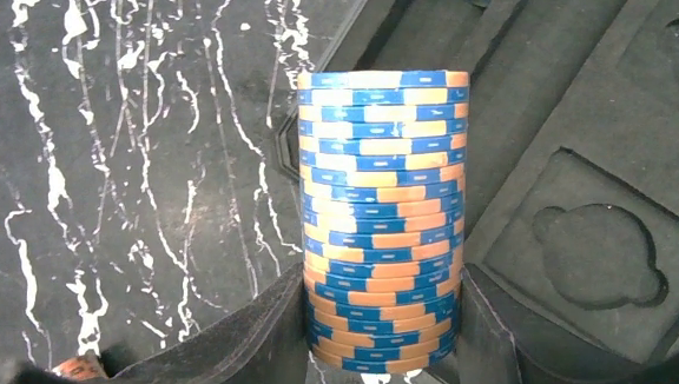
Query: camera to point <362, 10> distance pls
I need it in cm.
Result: Point <362, 10> sits about 25.1 cm away.
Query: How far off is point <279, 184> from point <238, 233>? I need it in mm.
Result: About 41 mm.
